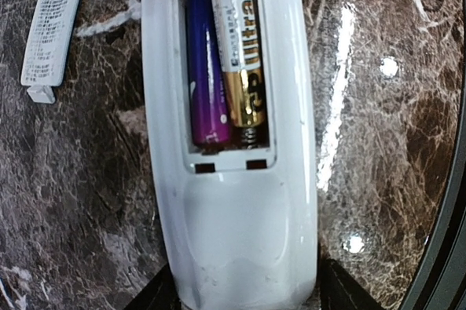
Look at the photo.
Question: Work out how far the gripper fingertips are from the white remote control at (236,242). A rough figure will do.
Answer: 3 cm

